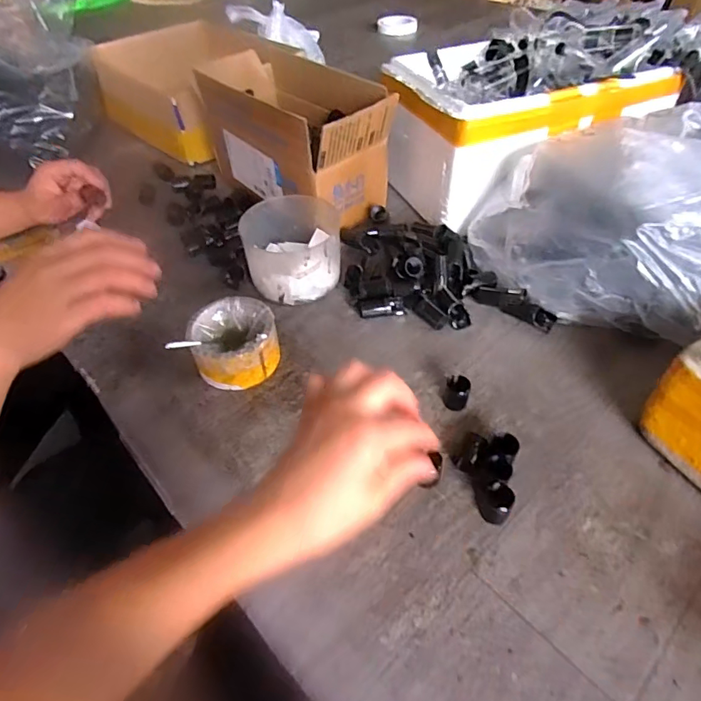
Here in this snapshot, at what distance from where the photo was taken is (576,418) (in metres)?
0.44

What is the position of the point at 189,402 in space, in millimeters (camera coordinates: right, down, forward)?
(-160, 52, 475)

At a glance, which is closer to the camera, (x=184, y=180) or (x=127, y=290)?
(x=127, y=290)

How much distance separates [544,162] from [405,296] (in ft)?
0.65

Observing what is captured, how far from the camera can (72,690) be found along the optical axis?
10.27 inches

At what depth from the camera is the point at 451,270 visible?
0.57 m

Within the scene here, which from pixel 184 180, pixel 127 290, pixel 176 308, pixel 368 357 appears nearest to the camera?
pixel 127 290

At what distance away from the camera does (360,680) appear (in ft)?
1.03

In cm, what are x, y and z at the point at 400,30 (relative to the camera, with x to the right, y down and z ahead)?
(12.9, -81.9, 122.3)

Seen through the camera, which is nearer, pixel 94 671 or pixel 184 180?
pixel 94 671

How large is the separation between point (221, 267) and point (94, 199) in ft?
0.56

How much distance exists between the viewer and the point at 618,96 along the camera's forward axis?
56.8 centimetres

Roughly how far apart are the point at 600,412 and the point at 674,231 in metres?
0.17

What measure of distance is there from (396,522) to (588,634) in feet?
0.49

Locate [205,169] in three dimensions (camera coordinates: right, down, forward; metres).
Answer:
(-0.242, -0.302, 0.797)

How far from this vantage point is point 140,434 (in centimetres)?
44.7

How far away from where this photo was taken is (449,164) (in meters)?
0.57

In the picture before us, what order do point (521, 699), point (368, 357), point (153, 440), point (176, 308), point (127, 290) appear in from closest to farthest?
point (521, 699) < point (127, 290) < point (153, 440) < point (368, 357) < point (176, 308)

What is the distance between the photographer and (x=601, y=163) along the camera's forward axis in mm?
457

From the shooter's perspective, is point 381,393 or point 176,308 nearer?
point 381,393

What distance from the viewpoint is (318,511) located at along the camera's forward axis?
0.28 metres

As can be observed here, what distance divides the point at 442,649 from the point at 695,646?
0.17 m

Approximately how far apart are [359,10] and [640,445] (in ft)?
4.78
